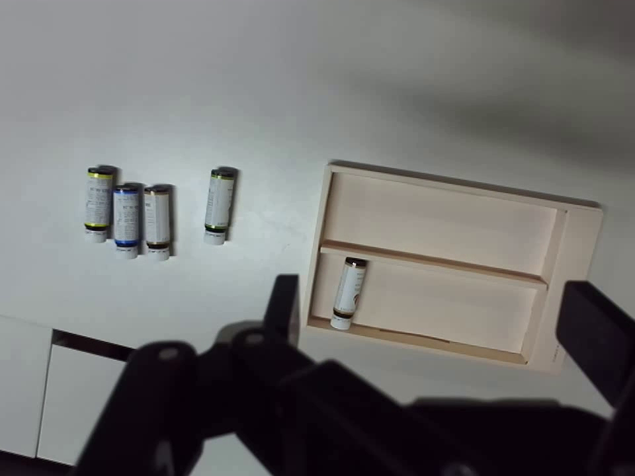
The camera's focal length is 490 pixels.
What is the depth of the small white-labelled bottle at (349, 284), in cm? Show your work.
True size ≈ 8.2 cm
Edges: (339, 329), (356, 258)
Size in pixels = √((356 − 339)² + (329 − 258)²) = 73 px
Distance = focal length × true size / size in pixels = 490 × 8.2 / 73 = 55.0 cm
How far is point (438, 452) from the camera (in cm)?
7.3
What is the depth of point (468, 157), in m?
0.508
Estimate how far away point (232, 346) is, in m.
0.113
